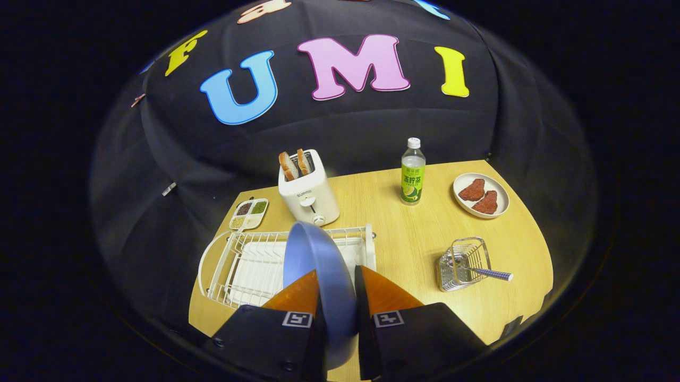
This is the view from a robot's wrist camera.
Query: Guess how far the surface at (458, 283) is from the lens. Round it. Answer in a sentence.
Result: From the lens, the surface at (458, 283) is about 23 centimeters away.
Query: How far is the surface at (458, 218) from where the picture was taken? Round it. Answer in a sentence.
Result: Seen from the camera, the surface at (458, 218) lies at a depth of 41 centimeters.
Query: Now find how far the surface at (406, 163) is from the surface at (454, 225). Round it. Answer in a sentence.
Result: As the crow flies, the surface at (454, 225) to the surface at (406, 163) is 23 centimeters.
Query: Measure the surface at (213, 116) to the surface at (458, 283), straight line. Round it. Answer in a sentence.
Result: A string stretched from the surface at (213, 116) to the surface at (458, 283) would measure 94 centimeters.
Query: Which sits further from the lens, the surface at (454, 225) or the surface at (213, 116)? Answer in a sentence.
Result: As for the surface at (213, 116) and the surface at (454, 225), the farther away is the surface at (213, 116).
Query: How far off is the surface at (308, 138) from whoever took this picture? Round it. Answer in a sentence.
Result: From the lens, the surface at (308, 138) is about 60 centimeters away.
